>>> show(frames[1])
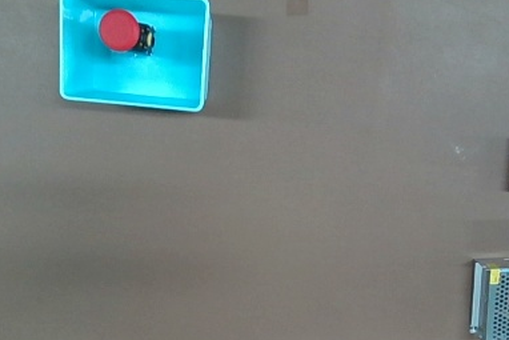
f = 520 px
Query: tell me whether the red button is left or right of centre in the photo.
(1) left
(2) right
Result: (1) left
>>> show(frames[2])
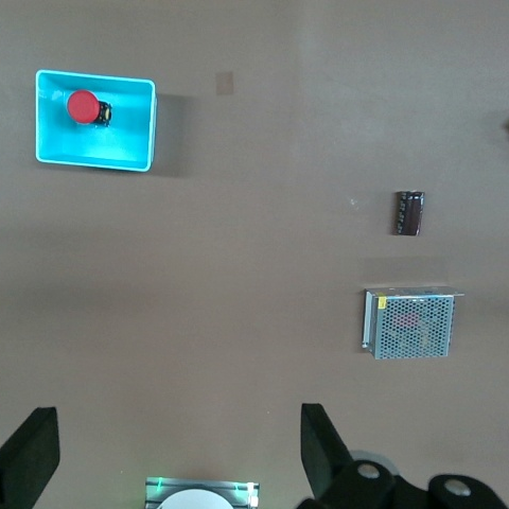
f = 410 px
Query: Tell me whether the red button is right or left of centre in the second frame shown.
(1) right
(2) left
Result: (2) left
